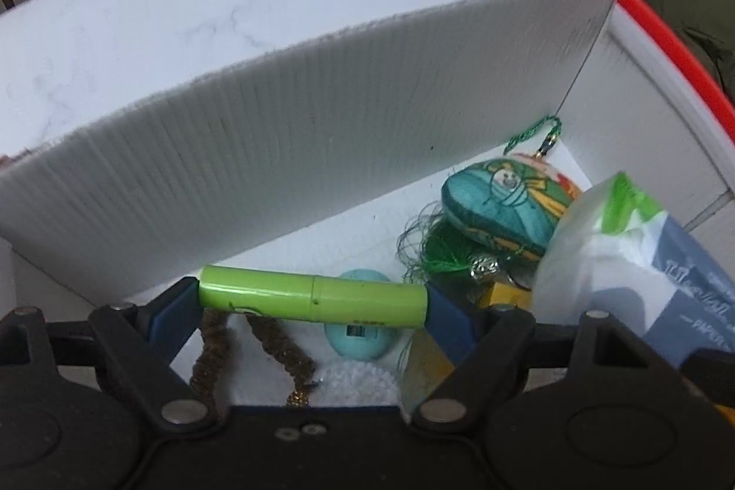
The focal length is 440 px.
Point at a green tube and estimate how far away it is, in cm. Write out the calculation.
Location: (273, 295)
Endpoints: (310, 321), (314, 275)
Apparent size = sqrt((314 - 310)**2 + (321 - 275)**2) = 46 px
Real size ~ 1.6 cm
Depth = focal length * real size / apparent size = 440 * 1.6 / 46 = 15.3 cm
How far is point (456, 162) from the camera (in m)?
0.225
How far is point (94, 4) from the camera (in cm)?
32.1
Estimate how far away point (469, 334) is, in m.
0.103
